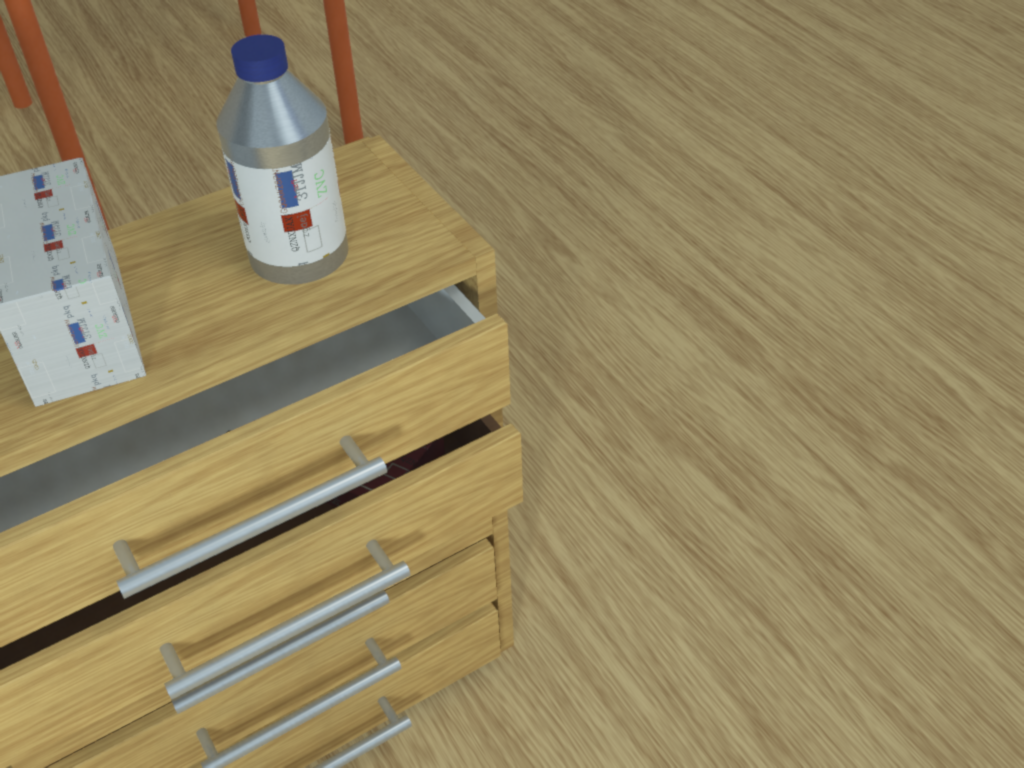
From the viewpoint of this shot, is the box at [62, 286] under 33 centimetres away? Answer yes or no.
No.

What is the distance between the camera and the bottle at [281, 167]? Roughly is fine.
Approx. 67 centimetres.

I'd like the distance from the camera to the surface at [309, 682]. Roughly is fine.
Approx. 92 centimetres.

Need depth of the surface at [589, 254] from the camera. Roughly is fine.
Approx. 149 centimetres.

